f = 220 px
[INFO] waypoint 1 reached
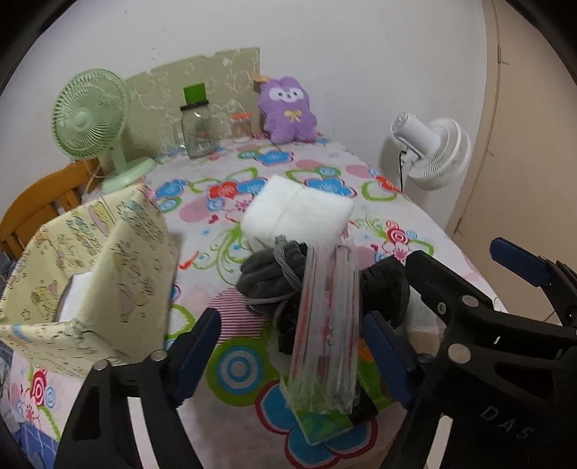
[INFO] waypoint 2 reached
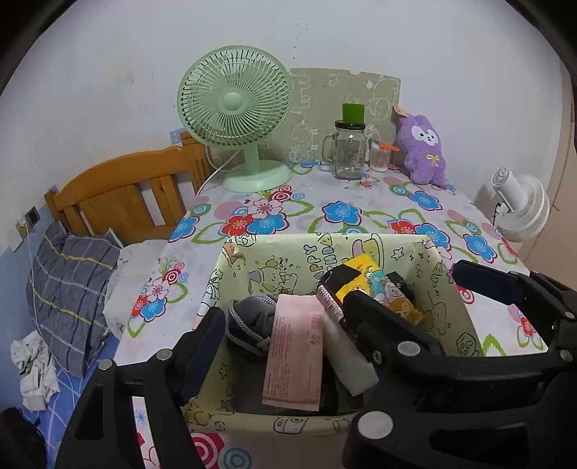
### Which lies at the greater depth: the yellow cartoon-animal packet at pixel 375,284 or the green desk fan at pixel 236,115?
the green desk fan

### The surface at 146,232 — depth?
approximately 28.8 inches

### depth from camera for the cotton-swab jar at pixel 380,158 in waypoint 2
approximately 20.8 inches

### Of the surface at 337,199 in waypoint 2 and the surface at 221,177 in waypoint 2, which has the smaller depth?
the surface at 337,199 in waypoint 2

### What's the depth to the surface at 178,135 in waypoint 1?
approximately 20.9 inches

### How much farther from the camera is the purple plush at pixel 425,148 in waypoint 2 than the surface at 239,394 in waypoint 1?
12.8 inches

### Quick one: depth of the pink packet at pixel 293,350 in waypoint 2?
approximately 5.8 inches

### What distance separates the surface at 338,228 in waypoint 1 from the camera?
approximately 7.4 inches

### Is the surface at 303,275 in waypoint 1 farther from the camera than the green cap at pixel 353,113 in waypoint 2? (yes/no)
no

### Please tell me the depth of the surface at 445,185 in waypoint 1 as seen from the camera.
approximately 21.9 inches

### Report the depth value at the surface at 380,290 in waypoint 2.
approximately 5.9 inches

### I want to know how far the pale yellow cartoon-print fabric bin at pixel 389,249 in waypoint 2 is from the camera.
approximately 7.6 inches

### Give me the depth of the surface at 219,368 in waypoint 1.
approximately 5.8 inches

